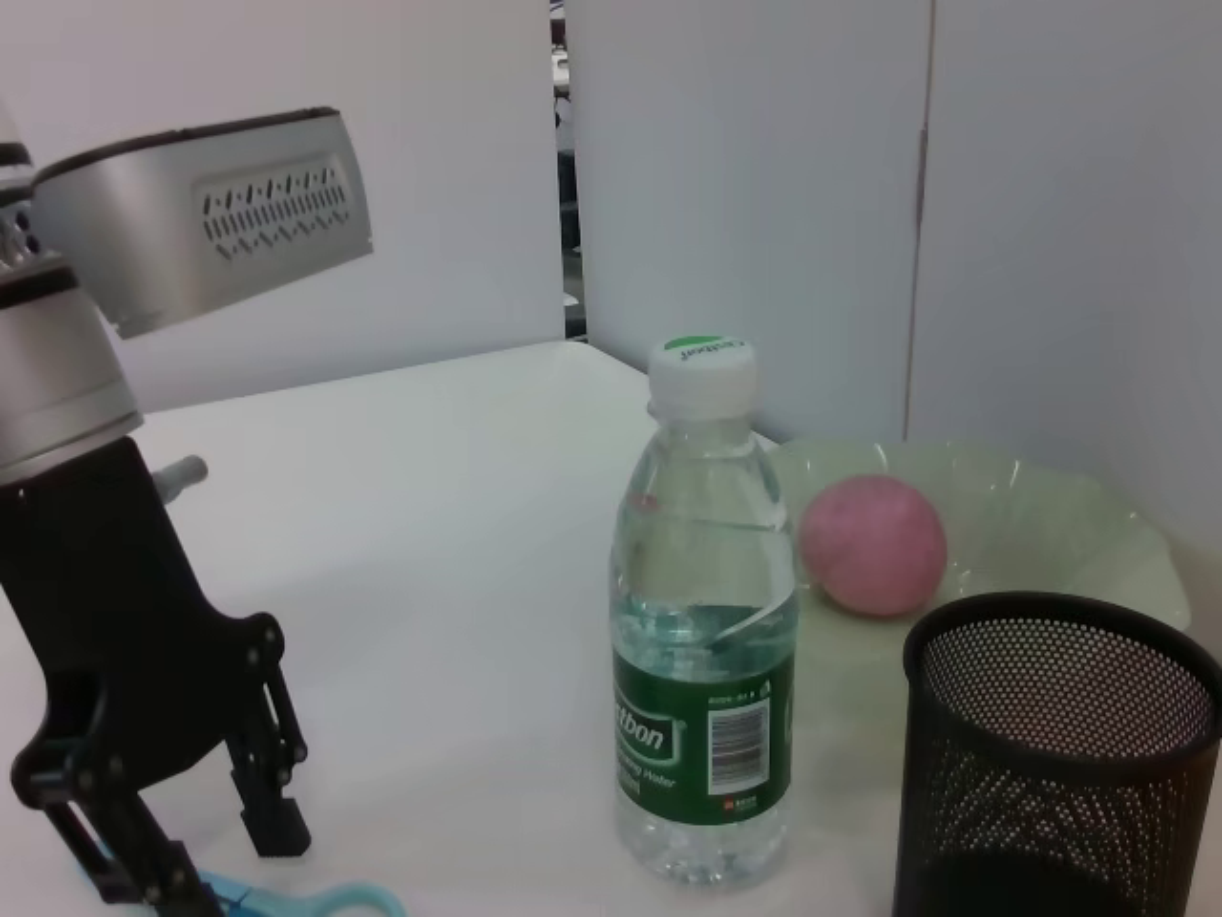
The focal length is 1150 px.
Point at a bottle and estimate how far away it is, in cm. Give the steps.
Position in the image: (701, 554)
Edge pixels: (611, 610), (797, 610)
Size in the image = 797 - 611 = 186 px
Physical size ≈ 5.7 cm
Distance = focal length × physical size / size in the image = 1150 × 5.7 / 186 = 35.2 cm
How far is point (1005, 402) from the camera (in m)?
0.570
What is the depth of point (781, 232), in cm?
70.3
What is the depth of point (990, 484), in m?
0.559
